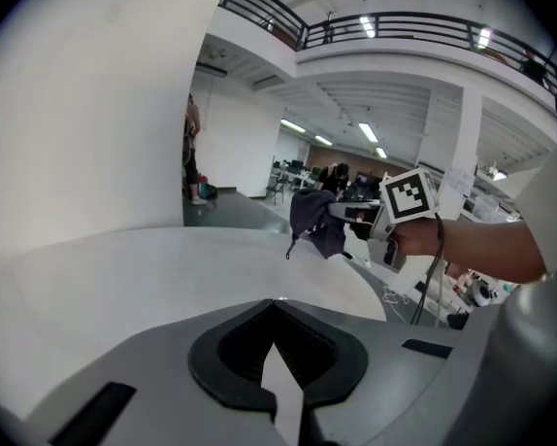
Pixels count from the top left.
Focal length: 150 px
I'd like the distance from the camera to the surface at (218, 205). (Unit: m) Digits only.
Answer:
2.64
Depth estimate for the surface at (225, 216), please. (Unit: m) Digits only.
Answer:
2.33
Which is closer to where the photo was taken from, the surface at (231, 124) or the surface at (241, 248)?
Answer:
surface at (241, 248)
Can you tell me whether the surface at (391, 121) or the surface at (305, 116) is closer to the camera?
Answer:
surface at (391, 121)
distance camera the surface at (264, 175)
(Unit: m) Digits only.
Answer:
3.98
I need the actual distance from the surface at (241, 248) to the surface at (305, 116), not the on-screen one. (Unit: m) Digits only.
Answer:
4.82
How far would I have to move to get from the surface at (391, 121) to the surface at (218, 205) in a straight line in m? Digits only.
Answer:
4.19
